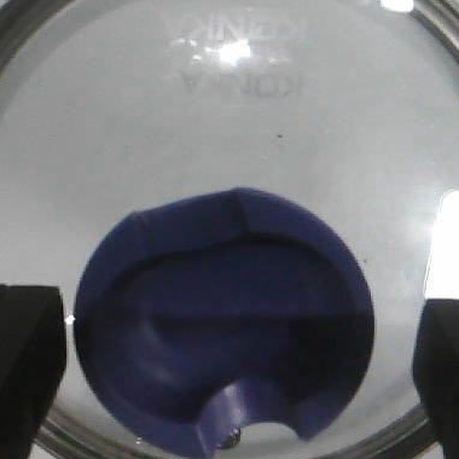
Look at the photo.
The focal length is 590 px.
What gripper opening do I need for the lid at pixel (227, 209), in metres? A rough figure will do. 0.06 m or so.
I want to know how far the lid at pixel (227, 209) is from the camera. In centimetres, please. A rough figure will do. 11 cm.
